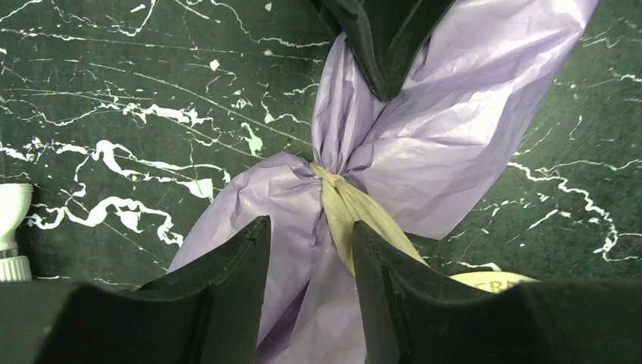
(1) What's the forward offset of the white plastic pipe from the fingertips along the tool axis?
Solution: 61 mm
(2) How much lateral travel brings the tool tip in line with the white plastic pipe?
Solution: 210 mm left
